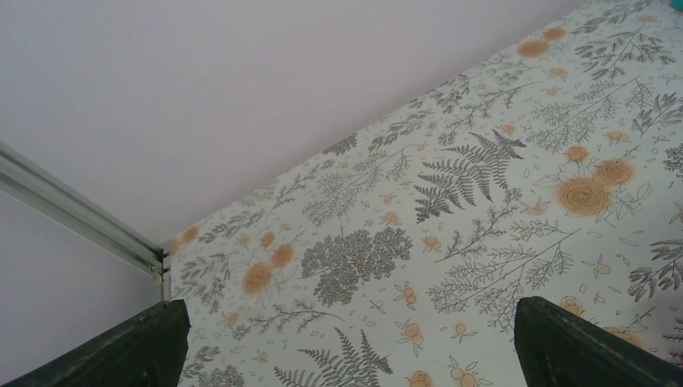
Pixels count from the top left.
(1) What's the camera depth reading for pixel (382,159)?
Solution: 18.5 inches
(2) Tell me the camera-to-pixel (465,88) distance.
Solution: 19.6 inches
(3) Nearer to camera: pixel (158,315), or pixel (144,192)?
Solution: pixel (158,315)
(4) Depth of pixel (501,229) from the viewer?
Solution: 13.8 inches
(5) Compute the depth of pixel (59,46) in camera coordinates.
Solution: 13.7 inches
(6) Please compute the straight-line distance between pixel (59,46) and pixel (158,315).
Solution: 15.7 inches
